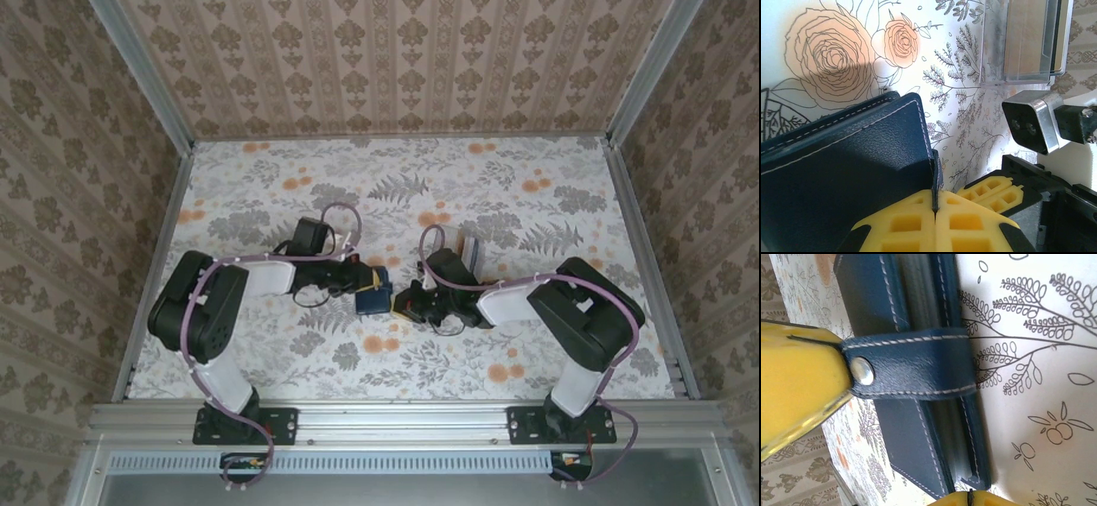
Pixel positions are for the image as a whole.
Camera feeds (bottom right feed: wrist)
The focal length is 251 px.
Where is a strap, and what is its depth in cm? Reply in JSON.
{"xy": [913, 372], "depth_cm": 7.3}
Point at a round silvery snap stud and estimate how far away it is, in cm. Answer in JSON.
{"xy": [861, 371], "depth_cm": 8.2}
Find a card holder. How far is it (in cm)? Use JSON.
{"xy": [911, 440], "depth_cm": 10.4}
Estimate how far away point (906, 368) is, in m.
0.074
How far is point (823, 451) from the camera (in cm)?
60.6
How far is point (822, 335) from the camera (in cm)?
9.7
